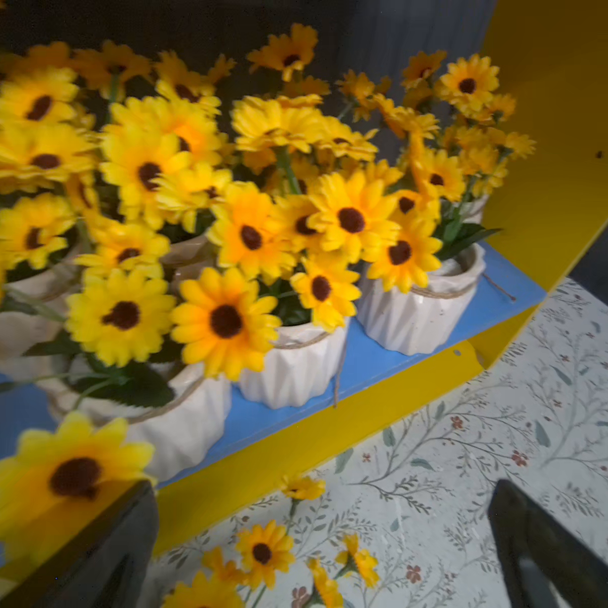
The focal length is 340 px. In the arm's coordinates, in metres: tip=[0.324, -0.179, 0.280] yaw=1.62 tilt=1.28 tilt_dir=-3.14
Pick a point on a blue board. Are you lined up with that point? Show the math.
Blue board: at (15, 410)
Going straight down, the gripper lands: below the picture
Gap right in the picture: about -0.182 m
Gap up in the picture: about 0.080 m
Picture right, in the arm's axes = (cos(yaw), sin(yaw)) = (cos(1.62), sin(1.62)) = (-0.049, 0.999)
Picture up, in the arm's axes = (-sin(yaw), cos(yaw)) = (-0.999, -0.049)
Move = gap right * picture right + gap up * picture up = -0.182 * (-0.049, 0.999) + 0.080 * (-0.999, -0.049) = (-0.071, -0.186) m
Goal = tip + move = (0.324, -0.179) + (-0.071, -0.186) = (0.253, -0.365) m
Length of the move = sqrt((-0.071)^2 + (-0.186)^2) = 0.199 m
Lined up (within 0.02 m)? 0.199 >= 0.02, so no
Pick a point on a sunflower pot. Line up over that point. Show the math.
Sunflower pot: at (411, 321)
Going straight down, the gripper lands: below the picture
Gap right in the picture: about 0.079 m
Gap up in the picture: about 0.143 m
Picture right, in the arm's axes = (cos(yaw), sin(yaw)) = (cos(1.62), sin(1.62)) = (-0.049, 0.999)
Picture up, in the arm's axes = (-sin(yaw), cos(yaw)) = (-0.999, -0.049)
Move = gap right * picture right + gap up * picture up = 0.079 * (-0.049, 0.999) + 0.143 * (-0.999, -0.049) = (-0.147, 0.072) m
Goal = tip + move = (0.324, -0.179) + (-0.147, 0.072) = (0.177, -0.107) m
Length of the move = sqrt((-0.147)^2 + 0.072^2) = 0.164 m
Lined up already (within 0.02 m)? 0.164 >= 0.02, so no
